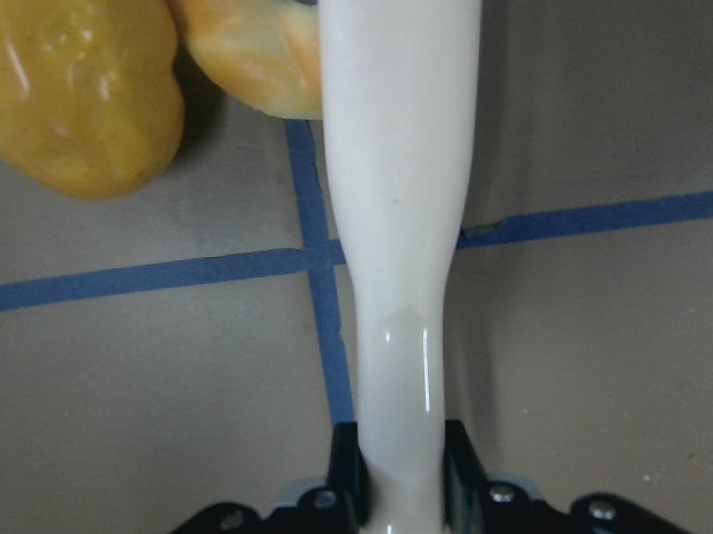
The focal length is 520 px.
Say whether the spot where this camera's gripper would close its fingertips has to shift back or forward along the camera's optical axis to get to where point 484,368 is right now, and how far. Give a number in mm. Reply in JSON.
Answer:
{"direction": "forward", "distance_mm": 43}

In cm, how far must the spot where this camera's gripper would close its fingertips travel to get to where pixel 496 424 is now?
6.6

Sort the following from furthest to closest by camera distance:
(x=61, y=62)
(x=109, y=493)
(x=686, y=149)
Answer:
1. (x=109, y=493)
2. (x=686, y=149)
3. (x=61, y=62)

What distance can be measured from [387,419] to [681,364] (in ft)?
0.47

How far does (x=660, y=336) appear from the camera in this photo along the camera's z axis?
201mm

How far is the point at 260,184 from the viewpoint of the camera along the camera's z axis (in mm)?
186

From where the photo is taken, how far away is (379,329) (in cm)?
13.0

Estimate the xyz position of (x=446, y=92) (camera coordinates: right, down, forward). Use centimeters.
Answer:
(2.1, -4.1, 12.1)

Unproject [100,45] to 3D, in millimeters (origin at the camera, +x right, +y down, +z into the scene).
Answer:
(-69, -60, 138)

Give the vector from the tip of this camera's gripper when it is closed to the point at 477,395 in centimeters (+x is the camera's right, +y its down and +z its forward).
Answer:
(3.5, -0.7, 4.6)

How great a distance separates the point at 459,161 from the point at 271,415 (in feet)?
0.43

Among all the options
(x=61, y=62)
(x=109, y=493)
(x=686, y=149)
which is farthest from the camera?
(x=109, y=493)

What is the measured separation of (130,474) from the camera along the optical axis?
0.702 feet

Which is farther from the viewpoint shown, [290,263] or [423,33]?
[290,263]

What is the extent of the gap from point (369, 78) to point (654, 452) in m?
0.19

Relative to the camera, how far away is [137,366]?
0.20 m

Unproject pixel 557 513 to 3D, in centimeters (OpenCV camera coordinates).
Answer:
(4.4, 5.4, 11.3)

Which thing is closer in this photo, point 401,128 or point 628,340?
point 401,128

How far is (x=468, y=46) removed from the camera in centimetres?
12.2

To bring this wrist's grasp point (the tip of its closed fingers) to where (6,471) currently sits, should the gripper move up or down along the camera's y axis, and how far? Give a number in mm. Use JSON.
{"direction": "down", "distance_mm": 26}

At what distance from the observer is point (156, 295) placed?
0.642ft

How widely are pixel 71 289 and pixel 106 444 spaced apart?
6.6cm

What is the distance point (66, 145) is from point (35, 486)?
0.502ft

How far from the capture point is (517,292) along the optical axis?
0.20 m

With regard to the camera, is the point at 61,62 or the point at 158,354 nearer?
the point at 61,62

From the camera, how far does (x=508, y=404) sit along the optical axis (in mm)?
207

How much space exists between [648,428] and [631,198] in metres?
0.10
